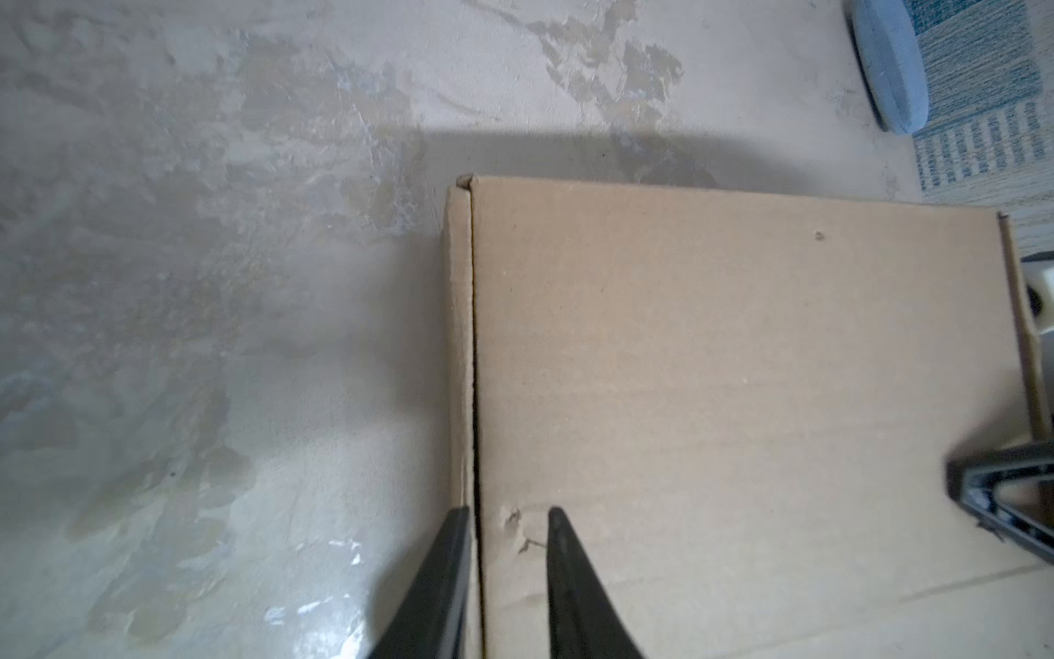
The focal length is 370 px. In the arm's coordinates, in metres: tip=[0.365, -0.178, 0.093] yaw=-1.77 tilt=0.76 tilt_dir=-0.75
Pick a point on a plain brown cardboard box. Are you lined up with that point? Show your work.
Plain brown cardboard box: pixel (730, 367)
Where the gripper would land if lowered straight down: (423, 469)
Offset right in the picture: about 0.116 m
Offset up in the picture: about 0.041 m
Picture right, in the arm's axes = (cos(yaw), sin(yaw)) = (cos(-1.77), sin(-1.77)) = (-0.198, -0.980)
Picture up, in the arm's axes = (-sin(yaw), cos(yaw)) = (0.980, -0.198)
Move = offset right * picture right + offset up * picture up = 0.116 * (-0.198, -0.980) + 0.041 * (0.980, -0.198) = (0.017, -0.122) m
New position = tip + move = (0.365, -0.178) + (0.017, -0.122) = (0.382, -0.300) m
Length of the move = sqrt(0.017^2 + (-0.122)^2) = 0.123 m
Lined up (within 0.02 m)? 0.123 >= 0.02, so no
